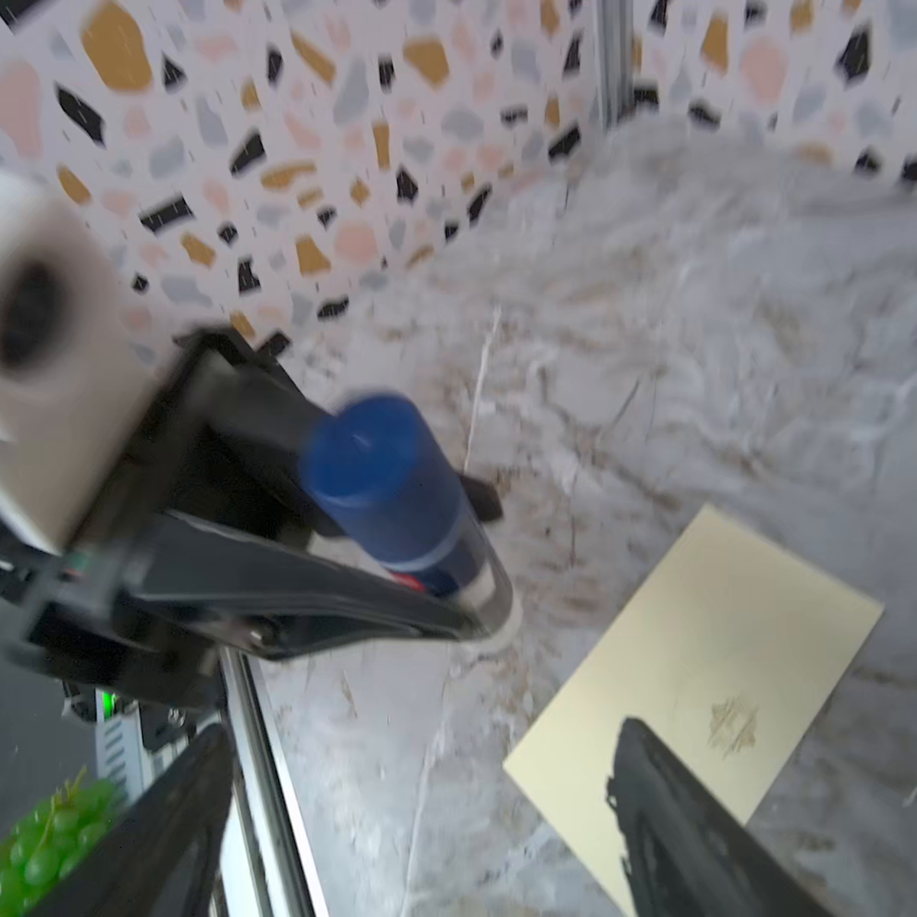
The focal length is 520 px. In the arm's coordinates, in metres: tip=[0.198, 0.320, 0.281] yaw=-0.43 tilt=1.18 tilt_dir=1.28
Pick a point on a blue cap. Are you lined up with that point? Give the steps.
Blue cap: at (381, 482)
Going straight down, the gripper lands at: (567, 853)
Gap right in the image ≈ 0.003 m
Gap up in the image ≈ 0.033 m
Image right, in the arm's axes = (cos(yaw), sin(yaw)) = (cos(-0.43), sin(-0.43)) = (0.909, -0.417)
Image up, in the arm's axes = (-sin(yaw), cos(yaw)) = (0.417, 0.909)
Move = gap right × image right + gap up × image up = 0.003 × (0.909, -0.417) + 0.033 × (0.417, 0.909) = (0.016, 0.029) m
Goal = tip + move = (0.198, 0.320) + (0.016, 0.029) = (0.214, 0.349) m
Length of the move = √(0.016² + 0.029²) = 0.033 m
Lined up (within 0.02 m)? 0.033 ≥ 0.02, so no
